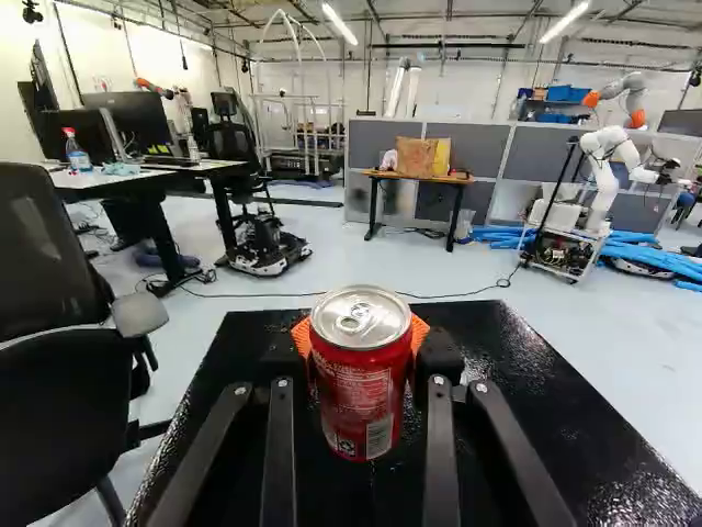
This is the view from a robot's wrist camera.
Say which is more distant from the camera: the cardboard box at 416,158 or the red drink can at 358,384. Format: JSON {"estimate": "cardboard box"}
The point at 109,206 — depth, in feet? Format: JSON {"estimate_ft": 7.7}
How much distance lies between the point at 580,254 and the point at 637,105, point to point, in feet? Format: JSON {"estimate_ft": 6.3}
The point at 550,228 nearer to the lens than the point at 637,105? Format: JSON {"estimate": true}
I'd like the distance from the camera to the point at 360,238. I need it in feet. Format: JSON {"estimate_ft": 9.7}
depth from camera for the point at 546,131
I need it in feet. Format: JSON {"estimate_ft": 8.2}
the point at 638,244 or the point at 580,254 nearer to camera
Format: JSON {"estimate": "point at 580,254"}
